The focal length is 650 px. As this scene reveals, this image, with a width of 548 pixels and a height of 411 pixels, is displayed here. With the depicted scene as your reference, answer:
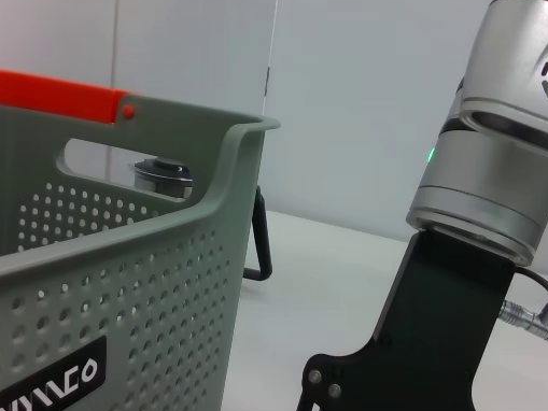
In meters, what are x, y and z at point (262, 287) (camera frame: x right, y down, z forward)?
(-0.012, 0.082, 0.651)

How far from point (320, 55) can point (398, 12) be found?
11.9 centimetres

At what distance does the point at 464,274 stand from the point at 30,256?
0.555ft

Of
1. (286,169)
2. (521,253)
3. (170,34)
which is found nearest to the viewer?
(521,253)

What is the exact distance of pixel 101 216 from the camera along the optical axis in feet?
1.458

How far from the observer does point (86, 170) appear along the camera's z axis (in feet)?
2.018

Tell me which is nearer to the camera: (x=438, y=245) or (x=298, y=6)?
(x=438, y=245)

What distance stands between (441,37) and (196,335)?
0.648 meters

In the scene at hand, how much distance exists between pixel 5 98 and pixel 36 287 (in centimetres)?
28.4

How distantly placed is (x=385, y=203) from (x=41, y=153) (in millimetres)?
558

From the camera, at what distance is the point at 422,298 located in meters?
0.274

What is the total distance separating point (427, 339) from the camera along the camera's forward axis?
27.2 cm

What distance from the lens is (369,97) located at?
90.1cm

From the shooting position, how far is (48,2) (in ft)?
1.741

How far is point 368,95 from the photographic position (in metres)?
0.901

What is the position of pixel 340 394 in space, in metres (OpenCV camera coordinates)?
(0.028, 0.079, 0.274)

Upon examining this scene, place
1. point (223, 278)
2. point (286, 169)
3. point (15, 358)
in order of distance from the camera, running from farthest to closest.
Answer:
point (286, 169), point (223, 278), point (15, 358)

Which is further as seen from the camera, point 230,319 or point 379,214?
point 379,214

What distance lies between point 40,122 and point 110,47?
7.12 inches

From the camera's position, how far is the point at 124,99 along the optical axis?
428mm

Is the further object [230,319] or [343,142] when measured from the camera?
[343,142]

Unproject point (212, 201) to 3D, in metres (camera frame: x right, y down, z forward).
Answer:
(-0.028, -0.002, 0.300)

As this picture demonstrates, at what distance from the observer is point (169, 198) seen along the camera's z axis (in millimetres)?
424
